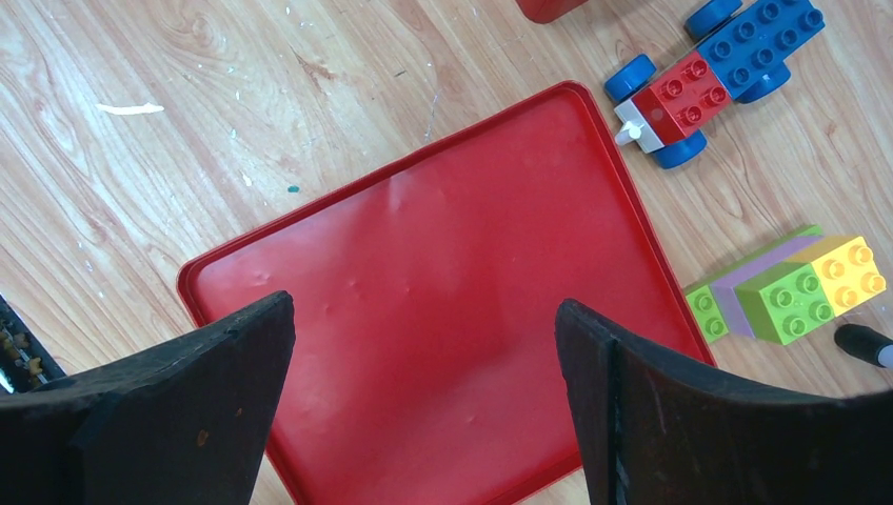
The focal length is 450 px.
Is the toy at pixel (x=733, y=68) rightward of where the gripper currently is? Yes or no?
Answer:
Yes.
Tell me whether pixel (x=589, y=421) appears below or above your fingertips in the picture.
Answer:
Below.
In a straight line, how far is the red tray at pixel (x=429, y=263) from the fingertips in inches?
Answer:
~4.1 inches.
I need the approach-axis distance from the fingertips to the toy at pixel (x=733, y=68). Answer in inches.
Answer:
~5.1 inches.
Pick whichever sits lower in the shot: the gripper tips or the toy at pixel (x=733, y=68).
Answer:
The gripper tips.
